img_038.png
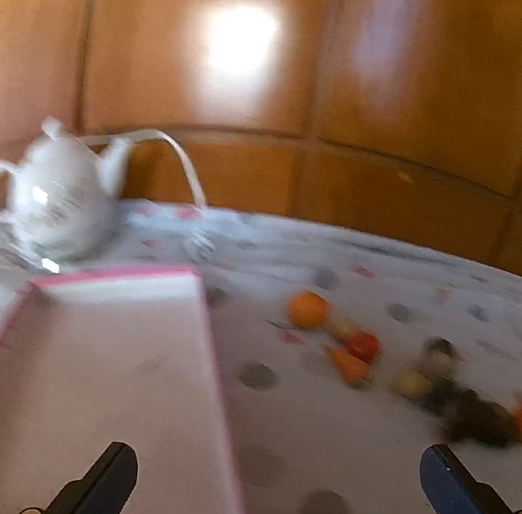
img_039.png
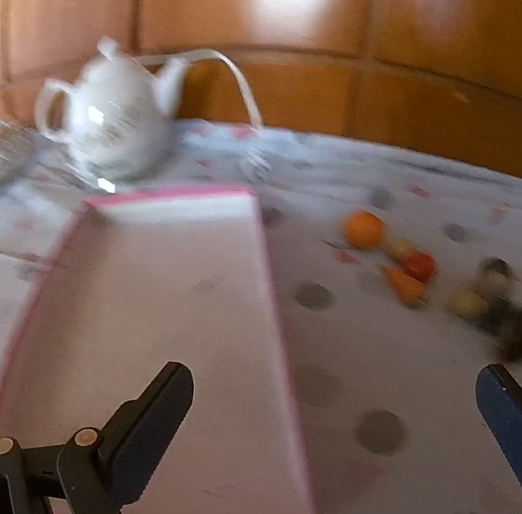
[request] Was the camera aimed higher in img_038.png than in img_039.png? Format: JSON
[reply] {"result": "yes"}
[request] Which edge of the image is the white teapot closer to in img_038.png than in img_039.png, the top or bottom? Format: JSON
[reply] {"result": "bottom"}
